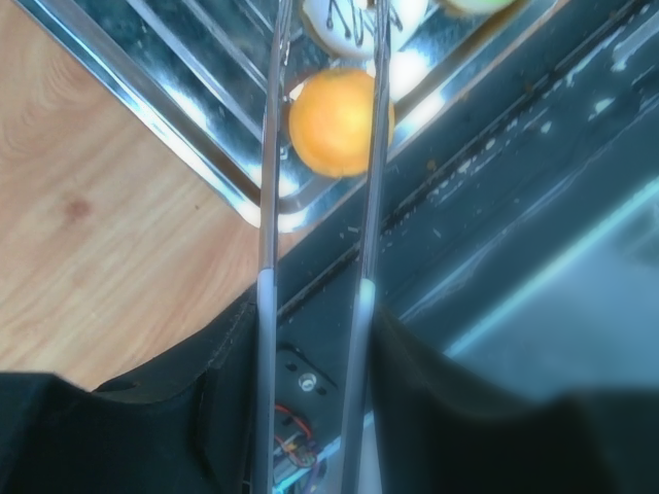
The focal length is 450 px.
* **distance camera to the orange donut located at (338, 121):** 25 centimeters
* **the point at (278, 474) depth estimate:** 38 centimeters
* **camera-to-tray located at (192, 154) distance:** 27 centimeters
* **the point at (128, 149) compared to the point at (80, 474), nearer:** the point at (80, 474)
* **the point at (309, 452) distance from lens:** 38 centimeters
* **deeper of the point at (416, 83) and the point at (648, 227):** the point at (648, 227)
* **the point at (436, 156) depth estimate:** 33 centimeters
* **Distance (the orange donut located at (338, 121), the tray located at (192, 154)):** 9 centimeters
